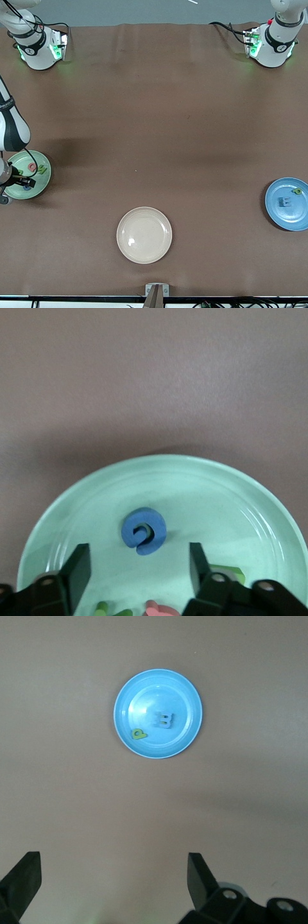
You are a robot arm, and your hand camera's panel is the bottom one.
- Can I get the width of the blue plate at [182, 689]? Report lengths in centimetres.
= 20.0
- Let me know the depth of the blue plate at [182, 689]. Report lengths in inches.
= 22.1
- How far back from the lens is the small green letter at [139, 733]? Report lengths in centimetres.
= 59.4
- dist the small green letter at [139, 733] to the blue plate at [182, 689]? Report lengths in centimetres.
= 13.8
